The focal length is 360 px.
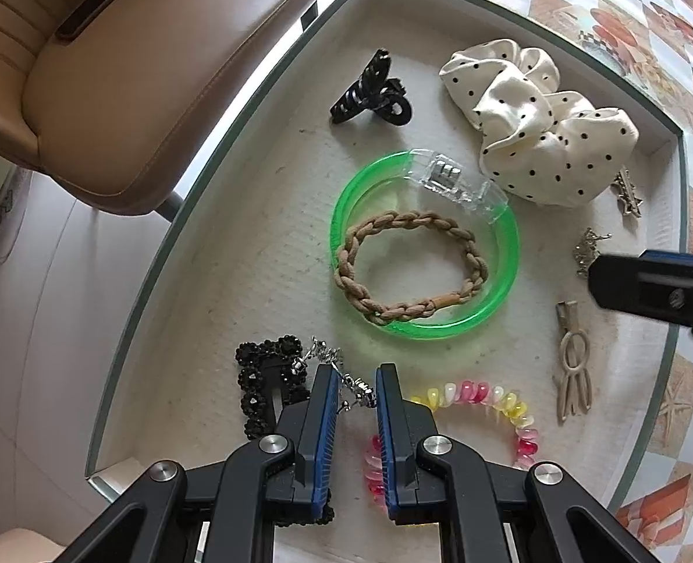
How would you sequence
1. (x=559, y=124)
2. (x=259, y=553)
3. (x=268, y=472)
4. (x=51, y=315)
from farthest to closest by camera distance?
(x=51, y=315) > (x=559, y=124) > (x=268, y=472) > (x=259, y=553)

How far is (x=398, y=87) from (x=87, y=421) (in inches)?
36.90

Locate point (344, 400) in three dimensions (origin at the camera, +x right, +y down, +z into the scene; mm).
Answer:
(-1, 46, 135)

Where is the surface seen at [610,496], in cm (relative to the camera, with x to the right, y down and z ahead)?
(11.2, 9.2, 10.1)

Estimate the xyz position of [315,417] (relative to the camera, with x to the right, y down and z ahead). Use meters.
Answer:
(-0.008, 0.036, 0.089)

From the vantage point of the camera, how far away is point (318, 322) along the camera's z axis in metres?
0.141

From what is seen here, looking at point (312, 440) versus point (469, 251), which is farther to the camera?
point (469, 251)

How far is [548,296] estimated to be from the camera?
14.1 centimetres

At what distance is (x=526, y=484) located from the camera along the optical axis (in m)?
0.063

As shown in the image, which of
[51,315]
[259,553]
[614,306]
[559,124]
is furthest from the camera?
[51,315]

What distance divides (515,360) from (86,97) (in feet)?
1.580

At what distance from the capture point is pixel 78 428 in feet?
2.142

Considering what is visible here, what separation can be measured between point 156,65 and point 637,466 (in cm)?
50.0

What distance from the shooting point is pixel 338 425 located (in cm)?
13.4

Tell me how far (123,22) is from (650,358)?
61.6 cm

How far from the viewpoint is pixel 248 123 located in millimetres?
126

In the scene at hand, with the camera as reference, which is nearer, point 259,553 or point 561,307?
point 259,553

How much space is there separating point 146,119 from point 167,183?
0.071 m

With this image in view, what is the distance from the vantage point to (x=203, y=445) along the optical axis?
0.440 ft

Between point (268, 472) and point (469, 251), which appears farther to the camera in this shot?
point (469, 251)

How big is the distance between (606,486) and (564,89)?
207mm

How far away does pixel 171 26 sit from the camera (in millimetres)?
311

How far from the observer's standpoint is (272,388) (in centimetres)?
13.2
